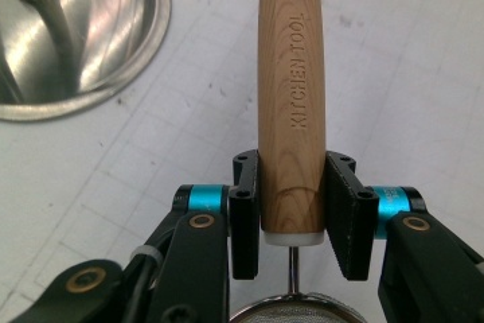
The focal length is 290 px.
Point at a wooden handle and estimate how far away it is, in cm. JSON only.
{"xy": [289, 45], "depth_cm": 8.2}
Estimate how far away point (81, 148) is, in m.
0.159
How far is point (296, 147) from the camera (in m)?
0.079
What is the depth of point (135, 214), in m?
0.148
